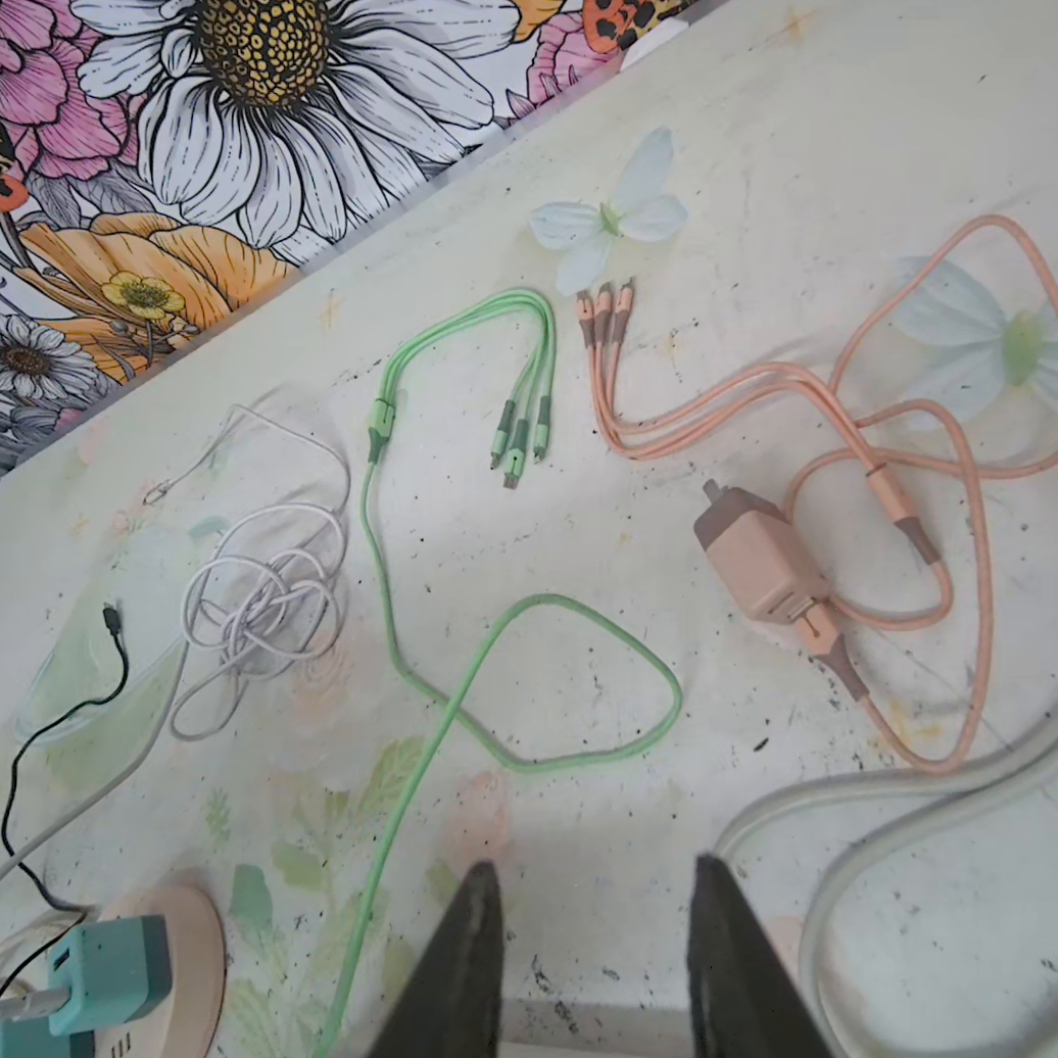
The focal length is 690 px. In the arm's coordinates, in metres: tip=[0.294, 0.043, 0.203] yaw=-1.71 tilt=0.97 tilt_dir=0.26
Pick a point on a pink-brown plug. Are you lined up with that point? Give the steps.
Pink-brown plug: at (765, 563)
Spot straight below the gripper: (858, 839)
Offset right in the picture ≈ -0.016 m
Offset up in the picture ≈ 0.090 m
Picture right, in the arm's axes = (cos(yaw), sin(yaw)) = (cos(-1.71), sin(-1.71)) = (-0.139, -0.990)
Picture up, in the arm's axes = (-sin(yaw), cos(yaw)) = (0.990, -0.139)
Move = offset right × picture right + offset up × picture up = -0.016 × (-0.139, -0.990) + 0.090 × (0.990, -0.139) = (0.091, 0.003) m
Goal = tip + move = (0.294, 0.043) + (0.091, 0.003) = (0.385, 0.046) m
Length of the move = √(0.091² + 0.003²) = 0.091 m
Lined up (within 0.02 m)? 0.091 ≥ 0.02, so no
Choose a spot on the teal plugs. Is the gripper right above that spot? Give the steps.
Teal plugs: at (102, 963)
Spot straight below the gripper: (858, 839)
Offset right in the picture ≈ -0.357 m
Offset up in the picture ≈ -0.060 m
Picture right, in the arm's axes = (cos(yaw), sin(yaw)) = (cos(-1.71), sin(-1.71)) = (-0.139, -0.990)
Picture up, in the arm's axes = (-sin(yaw), cos(yaw)) = (0.990, -0.139)
Move = offset right × picture right + offset up × picture up = -0.357 × (-0.139, -0.990) + (-0.060) × (0.990, -0.139) = (-0.010, 0.362) m
Goal = tip + move = (0.294, 0.043) + (-0.010, 0.362) = (0.284, 0.405) m
Length of the move = √((-0.010)² + 0.362²) = 0.362 m
Lined up (within 0.02 m)? 0.362 ≥ 0.02, so no
